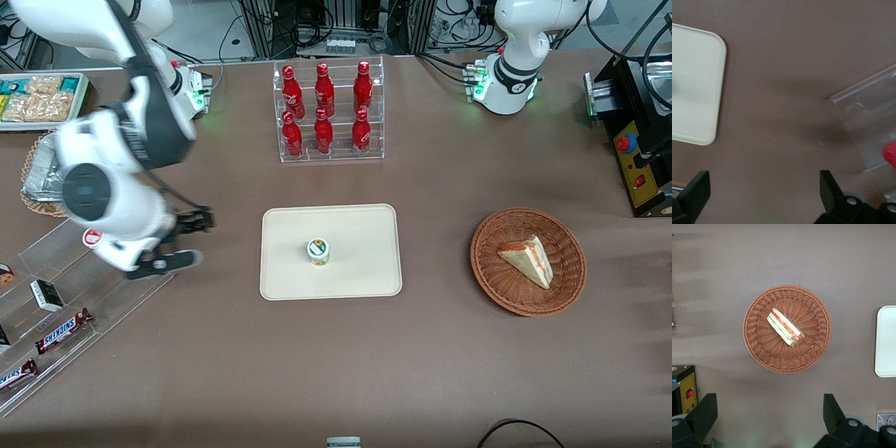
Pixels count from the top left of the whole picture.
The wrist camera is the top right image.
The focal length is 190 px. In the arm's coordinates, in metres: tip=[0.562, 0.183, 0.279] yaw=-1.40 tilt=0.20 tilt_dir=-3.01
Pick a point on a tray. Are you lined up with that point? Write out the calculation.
Tray: pixel (688, 117)
Where the gripper would land: (774, 89)
Error right in the image ≈ -0.211 m
Error up in the image ≈ -0.065 m
Image right, in the arm's axes = (cos(yaw), sin(yaw)) = (cos(-1.40), sin(-1.40)) = (0.170, -0.985)
Image up, in the arm's axes = (-sin(yaw), cos(yaw)) = (0.985, 0.170)
Move = error right × image right + error up × image up = -0.211 × (0.170, -0.985) + (-0.065) × (0.985, 0.170) = (-0.100, 0.197) m
Goal = tip + move = (0.562, 0.183) + (-0.100, 0.197) = (0.462, 0.380) m
Length of the move = √((-0.100)² + 0.197²) = 0.221 m
Lined up (within 0.02 m)? 0.221 ≥ 0.02, so no
